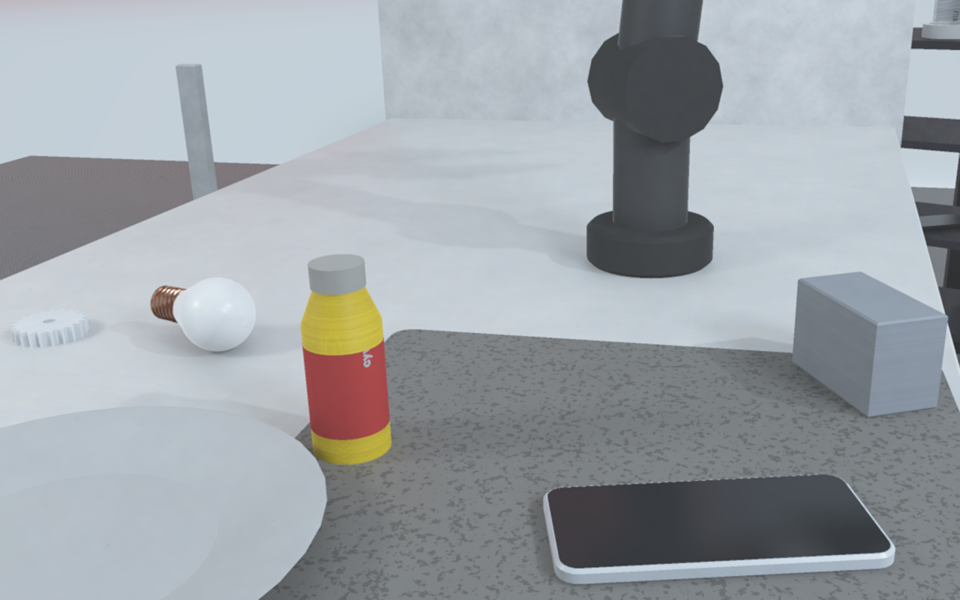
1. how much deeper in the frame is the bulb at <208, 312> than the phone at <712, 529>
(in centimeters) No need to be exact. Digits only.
22
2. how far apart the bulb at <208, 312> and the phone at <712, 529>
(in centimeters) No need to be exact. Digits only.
38
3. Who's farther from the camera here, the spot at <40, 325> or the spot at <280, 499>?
spot at <40, 325>
